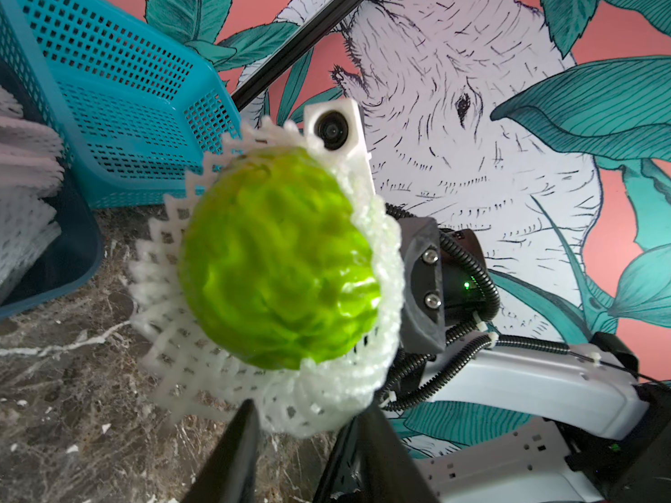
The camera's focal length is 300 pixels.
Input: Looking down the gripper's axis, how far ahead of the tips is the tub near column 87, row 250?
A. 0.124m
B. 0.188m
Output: B
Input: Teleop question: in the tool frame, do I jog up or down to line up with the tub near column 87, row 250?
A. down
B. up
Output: A
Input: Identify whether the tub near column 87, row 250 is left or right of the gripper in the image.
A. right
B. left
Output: B
